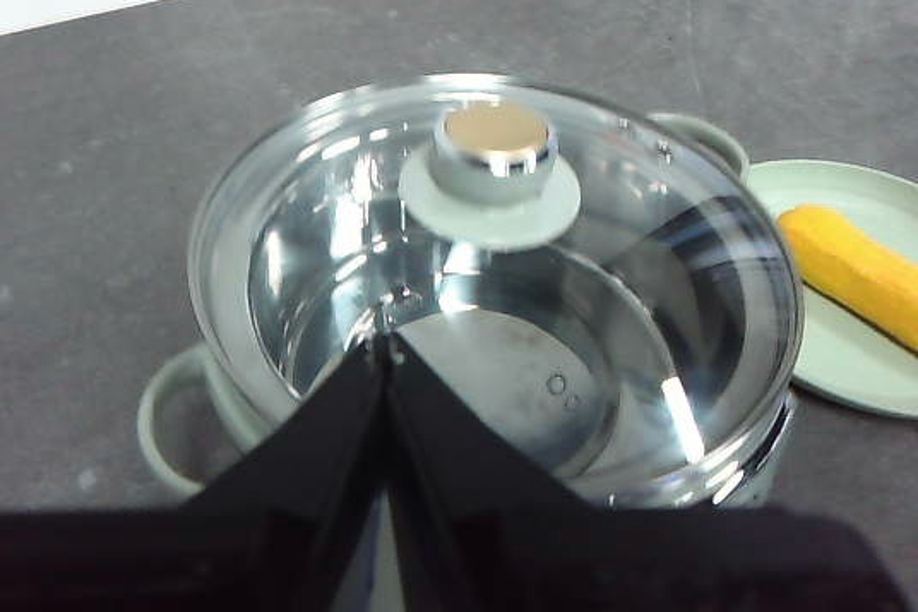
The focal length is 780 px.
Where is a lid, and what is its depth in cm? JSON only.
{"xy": [441, 210], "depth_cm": 28.8}
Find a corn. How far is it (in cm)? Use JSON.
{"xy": [855, 270], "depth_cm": 44.9}
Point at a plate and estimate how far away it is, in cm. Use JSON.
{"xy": [852, 362], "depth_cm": 42.9}
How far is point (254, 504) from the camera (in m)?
0.079
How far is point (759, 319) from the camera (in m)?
0.289
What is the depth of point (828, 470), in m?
0.388
